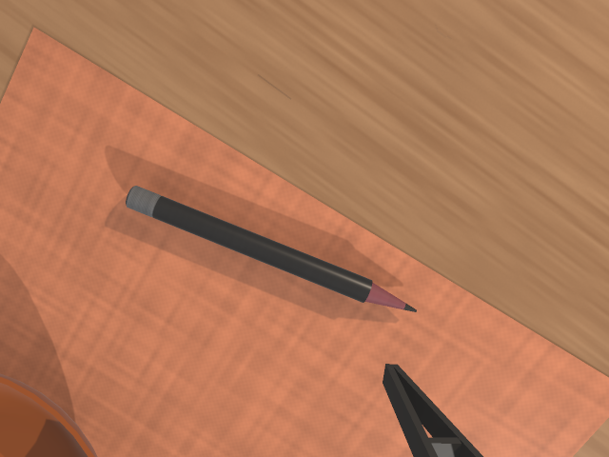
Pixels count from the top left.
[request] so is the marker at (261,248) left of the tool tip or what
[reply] no
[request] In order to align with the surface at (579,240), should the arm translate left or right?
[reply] right
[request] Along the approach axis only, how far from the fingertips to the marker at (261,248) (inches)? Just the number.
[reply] 4.3
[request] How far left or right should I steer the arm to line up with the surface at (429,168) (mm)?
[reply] 106 to the right
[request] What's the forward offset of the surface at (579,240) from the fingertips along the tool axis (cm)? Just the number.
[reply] 10.0
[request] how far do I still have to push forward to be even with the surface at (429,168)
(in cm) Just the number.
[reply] 11.7
